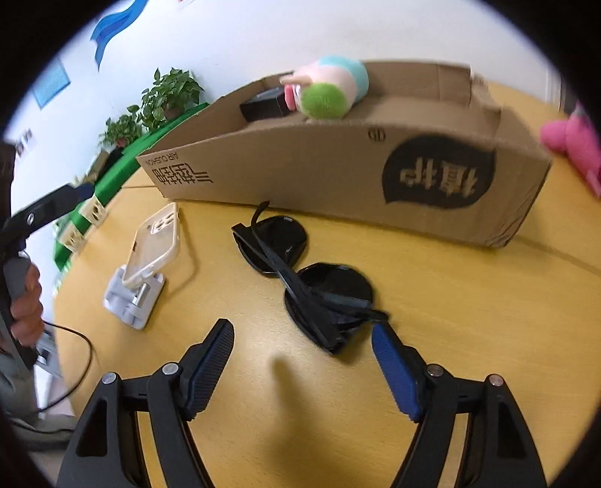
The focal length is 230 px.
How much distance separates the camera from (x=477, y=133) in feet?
0.68

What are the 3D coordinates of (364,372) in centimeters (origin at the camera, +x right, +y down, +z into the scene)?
(3.5, 6.4, 11.6)

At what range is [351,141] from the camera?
118 mm

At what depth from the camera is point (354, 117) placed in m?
0.29

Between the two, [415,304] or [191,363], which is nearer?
[191,363]

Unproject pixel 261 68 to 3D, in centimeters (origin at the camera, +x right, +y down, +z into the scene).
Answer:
(-19.0, -88.5, 78.0)

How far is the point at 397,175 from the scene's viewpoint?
4.85 inches

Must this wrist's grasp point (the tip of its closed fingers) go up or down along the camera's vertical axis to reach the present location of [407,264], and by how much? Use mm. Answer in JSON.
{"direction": "up", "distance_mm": 34}

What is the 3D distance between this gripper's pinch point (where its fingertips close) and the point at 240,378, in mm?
58

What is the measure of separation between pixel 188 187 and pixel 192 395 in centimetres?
25.5

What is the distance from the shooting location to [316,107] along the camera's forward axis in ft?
0.82

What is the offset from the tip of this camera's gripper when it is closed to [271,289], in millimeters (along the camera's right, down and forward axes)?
(-24, -15, 38)

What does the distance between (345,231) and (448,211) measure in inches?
3.20

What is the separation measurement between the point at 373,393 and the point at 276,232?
140mm

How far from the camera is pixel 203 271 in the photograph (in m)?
0.20

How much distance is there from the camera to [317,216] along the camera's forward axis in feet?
0.65

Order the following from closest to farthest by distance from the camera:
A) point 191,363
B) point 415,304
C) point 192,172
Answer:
point 191,363
point 415,304
point 192,172

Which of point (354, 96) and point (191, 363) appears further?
point (354, 96)

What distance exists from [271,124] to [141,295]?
341mm

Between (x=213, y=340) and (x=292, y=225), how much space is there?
0.12 m

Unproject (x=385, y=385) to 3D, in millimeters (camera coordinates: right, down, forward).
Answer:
(46, 70, 108)

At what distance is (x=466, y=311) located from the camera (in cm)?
11.6

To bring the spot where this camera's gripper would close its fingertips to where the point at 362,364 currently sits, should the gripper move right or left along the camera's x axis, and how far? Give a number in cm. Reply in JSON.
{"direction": "right", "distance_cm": 3.3}

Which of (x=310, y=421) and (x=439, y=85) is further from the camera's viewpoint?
(x=439, y=85)

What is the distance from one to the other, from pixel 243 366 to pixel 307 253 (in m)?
0.10

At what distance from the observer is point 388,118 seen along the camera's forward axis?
27.2cm

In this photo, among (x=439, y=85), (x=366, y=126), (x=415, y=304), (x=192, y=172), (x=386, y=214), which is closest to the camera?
(x=366, y=126)
